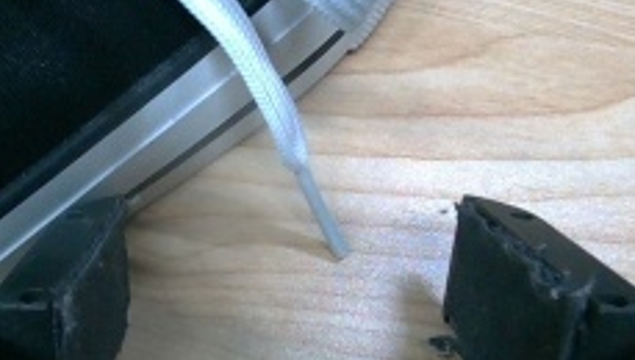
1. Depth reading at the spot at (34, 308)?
approx. 61mm
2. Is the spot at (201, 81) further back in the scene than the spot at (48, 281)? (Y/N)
Y
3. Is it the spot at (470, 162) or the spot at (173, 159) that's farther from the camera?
the spot at (470, 162)
